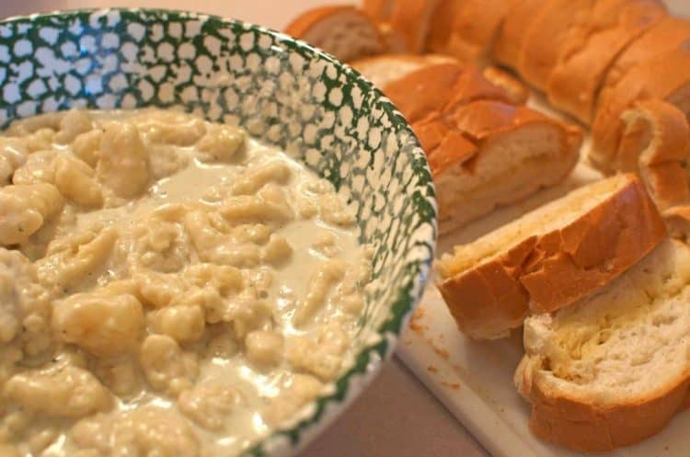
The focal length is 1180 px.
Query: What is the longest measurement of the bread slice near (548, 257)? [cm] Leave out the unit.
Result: 9.5
